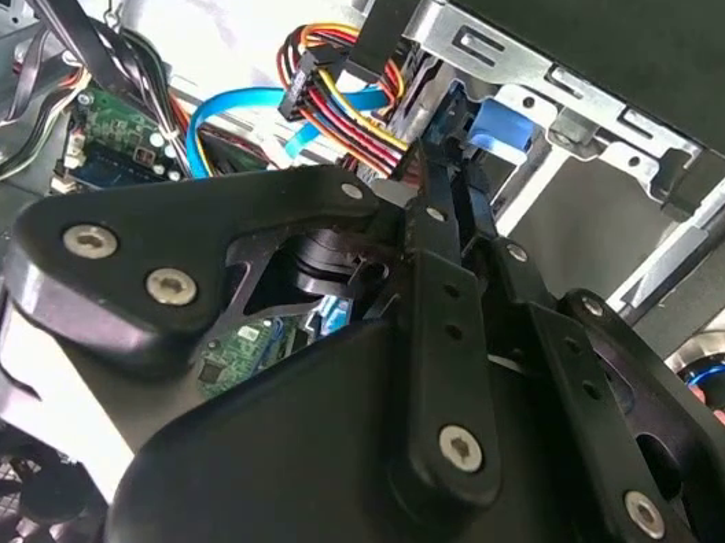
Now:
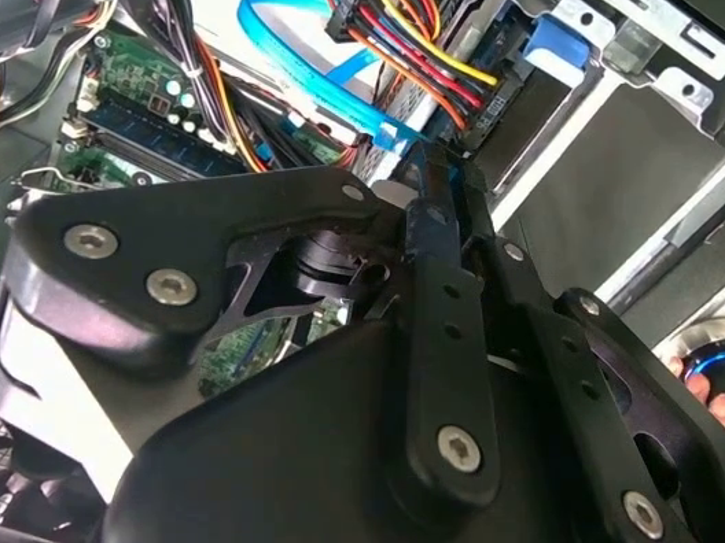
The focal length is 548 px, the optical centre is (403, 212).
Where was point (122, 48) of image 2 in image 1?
[106, 104]
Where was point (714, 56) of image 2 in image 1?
[652, 137]
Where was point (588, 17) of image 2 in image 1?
[530, 100]
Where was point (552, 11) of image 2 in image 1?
[494, 96]
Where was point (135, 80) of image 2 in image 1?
[119, 133]
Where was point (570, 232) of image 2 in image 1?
[547, 271]
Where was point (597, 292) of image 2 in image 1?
hidden
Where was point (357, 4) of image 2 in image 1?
[306, 89]
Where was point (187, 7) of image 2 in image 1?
[159, 69]
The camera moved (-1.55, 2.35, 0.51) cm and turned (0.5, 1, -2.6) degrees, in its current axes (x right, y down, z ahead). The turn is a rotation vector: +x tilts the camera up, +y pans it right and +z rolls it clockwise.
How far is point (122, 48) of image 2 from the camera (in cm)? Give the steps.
In image 1: (106, 104)
Lens distortion: small
Corrected for the turn = (106, 104) rotated by (-0.5, -1, 2.6) degrees = (99, 94)
Parallax in y = 94 - 48 = 46 px
Pixels from centre = 94 - 212 = -118 px
Depth = (focal length * move down - pixels from centre * move ahead) / parallax = (548 * 2.35 - (-118) * 0.51) / 46 = (1287.8 - (-60.18)) / 46 = 1347.98 / 46 = 29.3 cm
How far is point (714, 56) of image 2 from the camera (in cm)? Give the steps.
In image 1: (652, 137)
Lens distortion: small
Corrected for the turn = (652, 137) rotated by (-0.5, -1, 2.6) degrees = (643, 153)
Parallax in y = 153 - 56 = 97 px
Pixels from centre = 153 - 212 = -59 px
Depth = (focal length * move down - pixels from centre * move ahead) / parallax = (548 * 2.35 - (-59) * 0.51) / 97 = (1287.8 - (-30.09)) / 97 = 1317.89 / 97 = 13.6 cm
